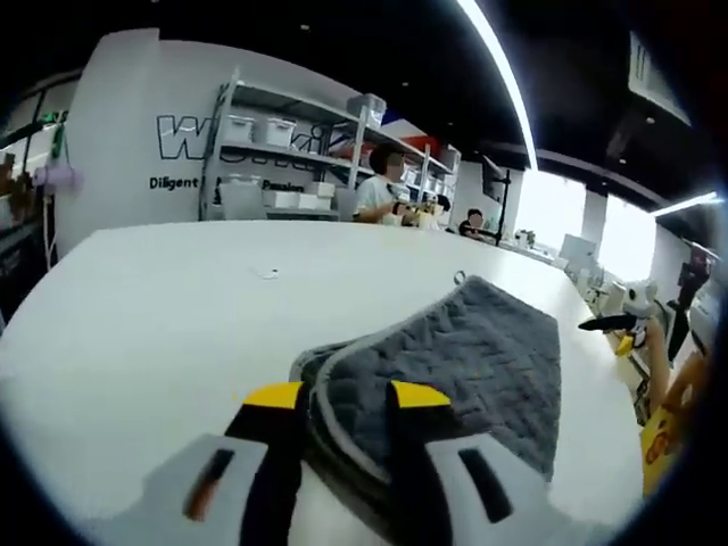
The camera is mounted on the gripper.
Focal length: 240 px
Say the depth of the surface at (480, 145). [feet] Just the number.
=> 15
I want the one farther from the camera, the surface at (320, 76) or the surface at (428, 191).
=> surface at (428, 191)
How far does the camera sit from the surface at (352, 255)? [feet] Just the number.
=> 2
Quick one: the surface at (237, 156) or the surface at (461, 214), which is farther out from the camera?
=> surface at (461, 214)
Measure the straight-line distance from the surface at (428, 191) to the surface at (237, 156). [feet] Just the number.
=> 10
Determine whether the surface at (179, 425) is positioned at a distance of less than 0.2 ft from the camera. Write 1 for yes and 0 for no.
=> 0
